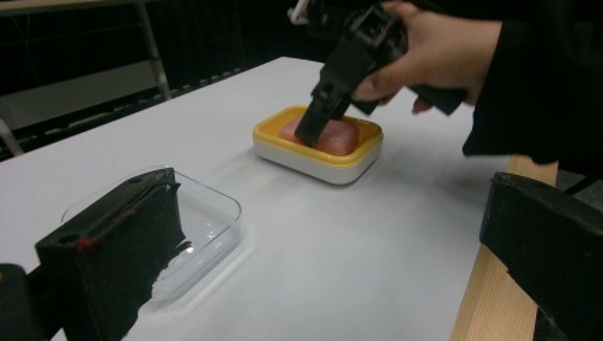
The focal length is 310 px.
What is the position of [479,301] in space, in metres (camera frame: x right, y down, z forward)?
(0.119, 0.088, 0.204)

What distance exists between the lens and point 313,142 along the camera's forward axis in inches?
12.07

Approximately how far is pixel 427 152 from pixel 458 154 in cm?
3.5

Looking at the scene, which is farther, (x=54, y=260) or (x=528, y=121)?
(x=528, y=121)

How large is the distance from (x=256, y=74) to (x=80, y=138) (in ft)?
1.11

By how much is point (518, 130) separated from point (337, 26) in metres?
0.17

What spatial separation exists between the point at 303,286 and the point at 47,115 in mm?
1748

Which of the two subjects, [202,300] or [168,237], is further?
[202,300]

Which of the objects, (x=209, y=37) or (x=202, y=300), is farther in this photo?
(x=209, y=37)

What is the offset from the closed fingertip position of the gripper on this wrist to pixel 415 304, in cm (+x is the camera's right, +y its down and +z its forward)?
(6.7, 8.2, 9.1)

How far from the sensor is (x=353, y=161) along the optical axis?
0.972 ft

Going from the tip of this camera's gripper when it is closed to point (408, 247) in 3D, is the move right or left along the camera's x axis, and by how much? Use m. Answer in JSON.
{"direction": "right", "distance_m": 0.076}

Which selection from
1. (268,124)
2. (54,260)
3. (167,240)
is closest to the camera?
(54,260)

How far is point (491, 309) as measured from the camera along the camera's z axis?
0.655 ft

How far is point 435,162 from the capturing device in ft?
1.12

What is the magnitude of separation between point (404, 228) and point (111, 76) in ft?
5.71

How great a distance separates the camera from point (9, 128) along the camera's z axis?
136.4 cm

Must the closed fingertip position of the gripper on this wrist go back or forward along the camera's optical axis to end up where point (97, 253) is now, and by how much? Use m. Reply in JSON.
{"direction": "back", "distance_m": 0.054}

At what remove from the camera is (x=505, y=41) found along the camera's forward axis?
21.1 cm

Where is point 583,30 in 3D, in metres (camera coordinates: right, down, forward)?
(0.175, -0.087, 0.191)

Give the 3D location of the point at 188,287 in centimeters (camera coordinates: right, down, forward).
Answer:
(-8.2, 8.4, 22.1)

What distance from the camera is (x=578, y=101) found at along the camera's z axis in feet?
0.64

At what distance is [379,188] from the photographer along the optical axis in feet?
1.01

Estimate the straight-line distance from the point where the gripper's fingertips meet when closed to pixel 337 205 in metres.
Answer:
0.18

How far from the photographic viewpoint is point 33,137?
68.82 inches

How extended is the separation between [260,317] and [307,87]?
43.8cm

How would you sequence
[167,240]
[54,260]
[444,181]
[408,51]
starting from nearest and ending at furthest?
[54,260], [167,240], [408,51], [444,181]
